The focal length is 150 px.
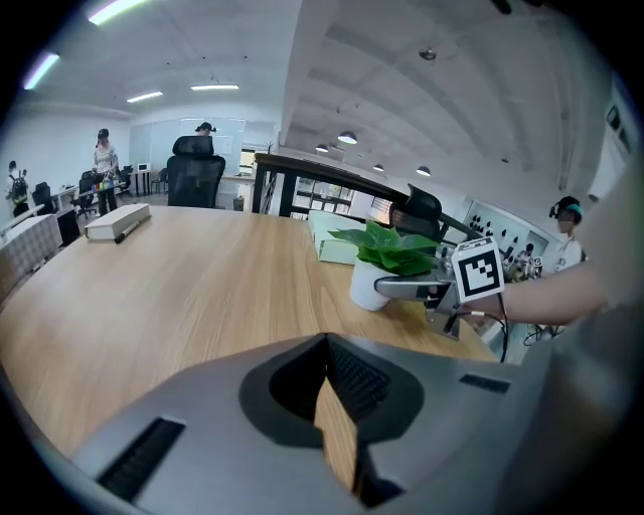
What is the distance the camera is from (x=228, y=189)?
13.503ft

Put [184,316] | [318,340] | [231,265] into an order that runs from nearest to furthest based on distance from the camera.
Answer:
[318,340] < [184,316] < [231,265]

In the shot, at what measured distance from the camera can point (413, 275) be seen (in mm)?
211

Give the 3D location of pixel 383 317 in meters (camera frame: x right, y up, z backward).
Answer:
(0.117, -0.111, -0.267)

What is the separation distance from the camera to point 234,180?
1852mm

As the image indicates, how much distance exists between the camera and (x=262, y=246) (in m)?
0.389

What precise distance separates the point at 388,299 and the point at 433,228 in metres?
0.953

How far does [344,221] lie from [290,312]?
1.502ft

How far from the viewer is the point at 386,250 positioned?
0.663 feet

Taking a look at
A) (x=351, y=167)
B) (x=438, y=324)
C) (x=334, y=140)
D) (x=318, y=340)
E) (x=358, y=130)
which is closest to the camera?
(x=318, y=340)

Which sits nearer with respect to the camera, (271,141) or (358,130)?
(271,141)

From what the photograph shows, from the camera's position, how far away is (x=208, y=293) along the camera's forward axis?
0.706 feet

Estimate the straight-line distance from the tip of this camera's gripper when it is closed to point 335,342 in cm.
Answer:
1.7

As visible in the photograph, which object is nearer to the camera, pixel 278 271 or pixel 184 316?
pixel 184 316

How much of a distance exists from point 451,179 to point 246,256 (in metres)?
7.087

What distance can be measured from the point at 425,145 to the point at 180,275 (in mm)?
6845

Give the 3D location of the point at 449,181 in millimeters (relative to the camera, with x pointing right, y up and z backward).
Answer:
(4845, 2972, -4399)

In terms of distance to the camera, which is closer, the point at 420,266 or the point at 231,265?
the point at 420,266

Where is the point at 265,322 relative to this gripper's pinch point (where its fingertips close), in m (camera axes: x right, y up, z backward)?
(-0.091, -0.038, -0.094)

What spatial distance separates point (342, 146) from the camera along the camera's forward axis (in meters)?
5.753

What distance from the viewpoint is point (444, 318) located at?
198 mm

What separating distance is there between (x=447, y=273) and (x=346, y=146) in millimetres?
7578

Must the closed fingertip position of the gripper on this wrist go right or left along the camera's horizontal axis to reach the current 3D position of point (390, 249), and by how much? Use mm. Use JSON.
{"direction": "right", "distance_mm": 88}

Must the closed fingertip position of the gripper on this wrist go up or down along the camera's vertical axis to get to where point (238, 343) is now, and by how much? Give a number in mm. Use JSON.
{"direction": "down", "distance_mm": 54}

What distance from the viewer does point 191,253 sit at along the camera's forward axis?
28.4cm

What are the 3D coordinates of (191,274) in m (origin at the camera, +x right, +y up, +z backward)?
(-0.247, -0.028, -0.236)

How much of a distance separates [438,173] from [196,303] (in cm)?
732.8
